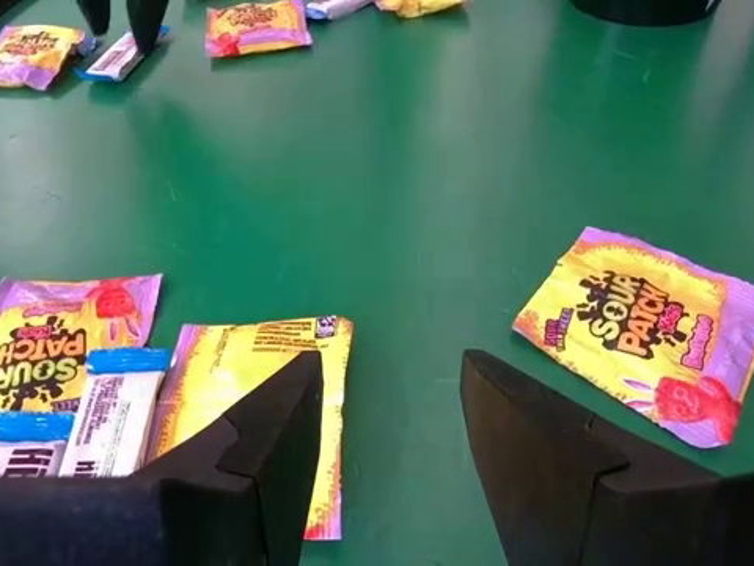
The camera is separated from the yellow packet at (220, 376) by 19.1 cm.
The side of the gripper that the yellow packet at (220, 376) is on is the left.
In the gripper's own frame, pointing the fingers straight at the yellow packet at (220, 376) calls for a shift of 6.0 cm left and 4.1 cm down.
